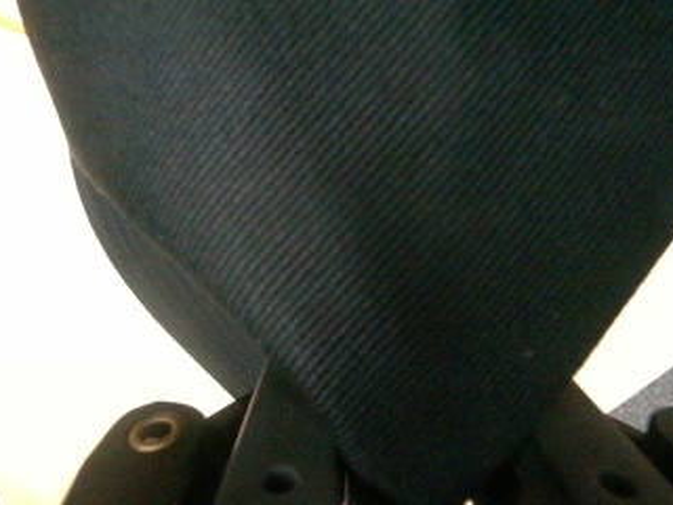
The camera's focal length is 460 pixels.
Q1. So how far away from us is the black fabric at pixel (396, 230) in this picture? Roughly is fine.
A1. 61 millimeters

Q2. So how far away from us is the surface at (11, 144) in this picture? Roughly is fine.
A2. 250 millimeters

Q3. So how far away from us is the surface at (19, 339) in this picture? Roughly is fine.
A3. 256 millimeters

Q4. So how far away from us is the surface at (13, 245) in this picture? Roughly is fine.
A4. 253 millimeters

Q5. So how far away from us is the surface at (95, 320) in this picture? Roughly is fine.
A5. 255 millimeters

